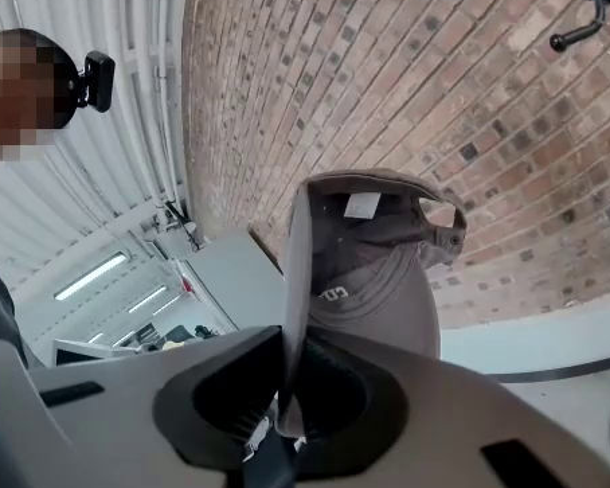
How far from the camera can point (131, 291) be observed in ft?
12.287

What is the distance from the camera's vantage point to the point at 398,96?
467 mm

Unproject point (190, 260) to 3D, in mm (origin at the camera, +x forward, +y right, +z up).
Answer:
(1267, -779, -123)

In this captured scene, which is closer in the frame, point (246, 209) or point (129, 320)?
point (246, 209)

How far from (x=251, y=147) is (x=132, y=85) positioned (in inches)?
46.82

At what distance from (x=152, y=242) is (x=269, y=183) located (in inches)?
114.81

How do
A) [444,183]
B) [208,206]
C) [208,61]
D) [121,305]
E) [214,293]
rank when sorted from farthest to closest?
[121,305] → [208,206] → [214,293] → [208,61] → [444,183]

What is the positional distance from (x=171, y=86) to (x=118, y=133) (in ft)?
2.560

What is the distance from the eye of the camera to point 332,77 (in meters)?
0.542

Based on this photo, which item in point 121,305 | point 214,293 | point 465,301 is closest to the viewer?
point 465,301

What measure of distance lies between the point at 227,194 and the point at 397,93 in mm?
1434

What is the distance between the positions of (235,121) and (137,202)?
7.621ft

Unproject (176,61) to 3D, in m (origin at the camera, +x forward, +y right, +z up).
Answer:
(0.947, -0.905, 1.295)

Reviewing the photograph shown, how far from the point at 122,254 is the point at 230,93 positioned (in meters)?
2.755

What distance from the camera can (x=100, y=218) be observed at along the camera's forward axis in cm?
187.3

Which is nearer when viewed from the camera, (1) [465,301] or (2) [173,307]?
(1) [465,301]

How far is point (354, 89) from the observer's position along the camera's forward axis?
1.738 ft

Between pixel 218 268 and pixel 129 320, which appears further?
pixel 129 320

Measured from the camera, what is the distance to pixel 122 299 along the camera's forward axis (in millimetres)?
3682

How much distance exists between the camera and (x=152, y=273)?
156.89 inches

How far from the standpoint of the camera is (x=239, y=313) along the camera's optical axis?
4.264 feet

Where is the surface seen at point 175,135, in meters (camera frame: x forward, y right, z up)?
(1.562, -1.246, 1.034)

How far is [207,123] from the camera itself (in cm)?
117.2
